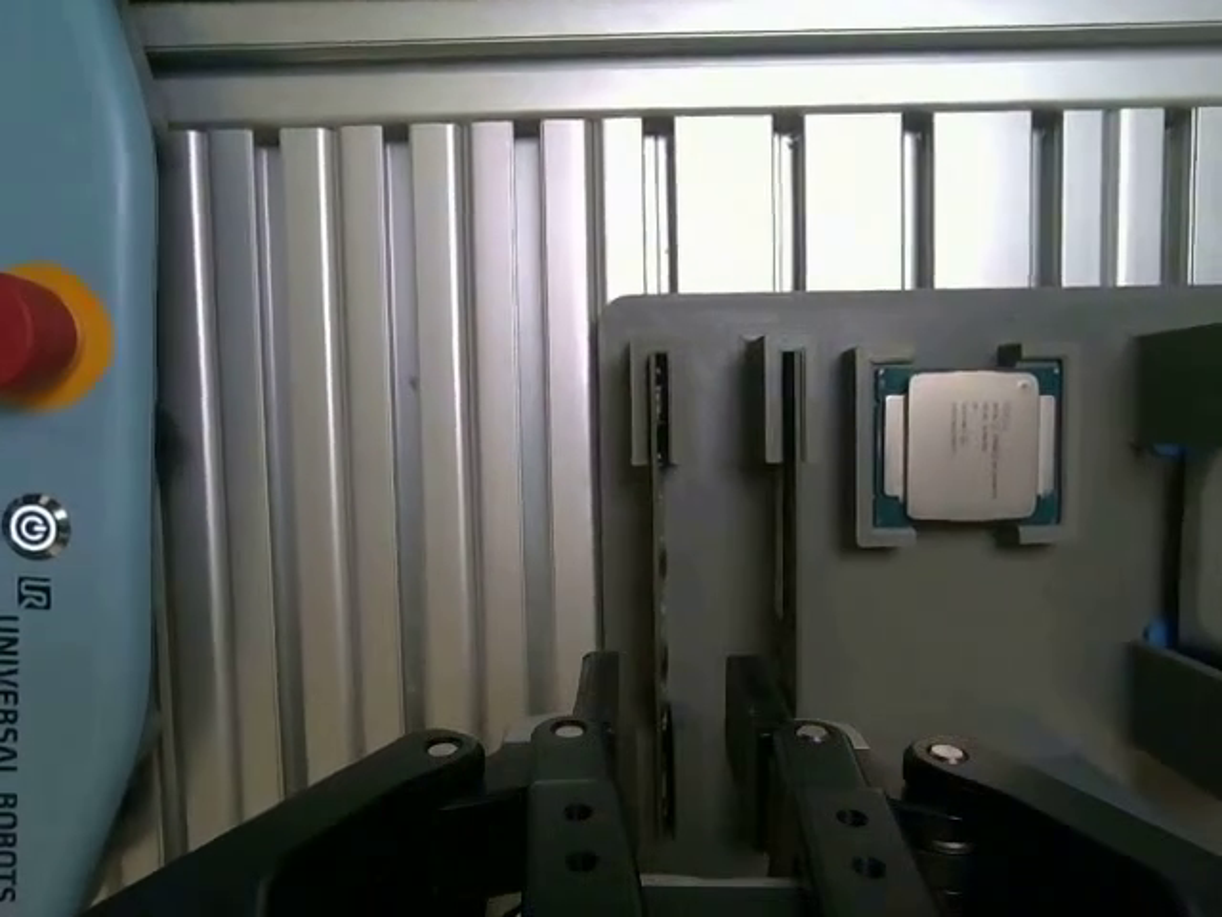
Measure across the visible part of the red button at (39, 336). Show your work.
Actual size ≈ 2.4 cm
Edges: (39, 285), (39, 383)
Size in the image = 383 − 285 = 98 px
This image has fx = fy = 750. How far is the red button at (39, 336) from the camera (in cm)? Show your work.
Distance = focal length × actual size / size in the image = 750 × 2.4 / 98 = 18.4 cm
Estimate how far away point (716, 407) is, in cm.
22.6
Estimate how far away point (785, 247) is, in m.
0.234
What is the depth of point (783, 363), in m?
0.206
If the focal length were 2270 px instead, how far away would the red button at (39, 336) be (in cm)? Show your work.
Distance = focal length × actual size / size in the image = 2270 × 2.4 / 98 = 55.6 cm
